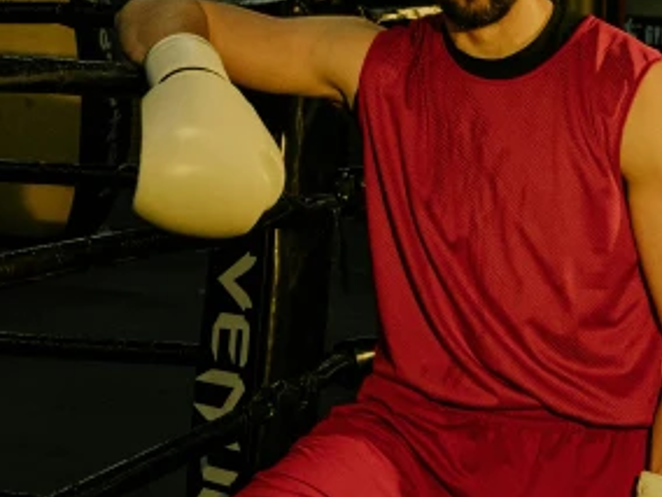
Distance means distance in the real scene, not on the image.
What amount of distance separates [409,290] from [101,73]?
1.50ft

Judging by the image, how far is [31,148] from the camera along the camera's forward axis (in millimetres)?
5958

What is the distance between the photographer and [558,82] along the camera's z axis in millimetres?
1972

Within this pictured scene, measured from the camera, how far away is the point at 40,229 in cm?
613

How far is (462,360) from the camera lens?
200 cm

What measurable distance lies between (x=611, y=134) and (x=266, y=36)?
491 mm

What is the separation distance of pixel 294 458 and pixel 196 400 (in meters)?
0.90

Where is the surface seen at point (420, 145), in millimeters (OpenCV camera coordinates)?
(98, -112, 2050)

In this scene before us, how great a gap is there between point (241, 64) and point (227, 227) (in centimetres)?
39

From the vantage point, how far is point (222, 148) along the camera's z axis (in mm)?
1897

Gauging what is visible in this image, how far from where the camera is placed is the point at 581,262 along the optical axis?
1.97 meters

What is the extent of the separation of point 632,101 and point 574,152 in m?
0.08

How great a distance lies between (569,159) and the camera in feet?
6.43

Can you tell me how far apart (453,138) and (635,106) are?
20cm

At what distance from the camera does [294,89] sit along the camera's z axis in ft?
7.39

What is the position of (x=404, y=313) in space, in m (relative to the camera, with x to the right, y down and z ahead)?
(0.08, 0.07, 2.05)

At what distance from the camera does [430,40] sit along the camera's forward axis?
2.10 m

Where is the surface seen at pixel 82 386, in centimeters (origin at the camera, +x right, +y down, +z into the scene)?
(-91, 50, 681)
